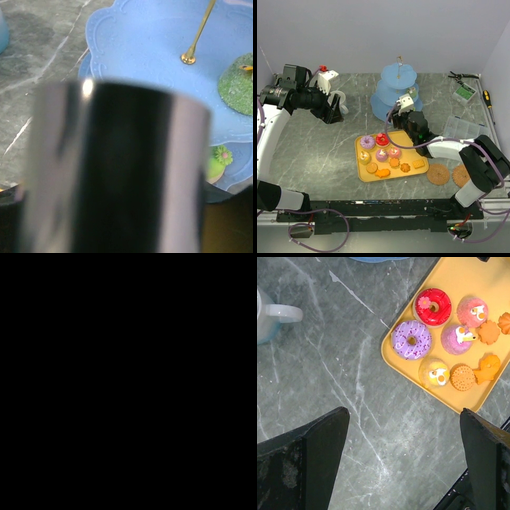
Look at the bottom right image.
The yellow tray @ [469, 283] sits 43.0 cm from the camera.
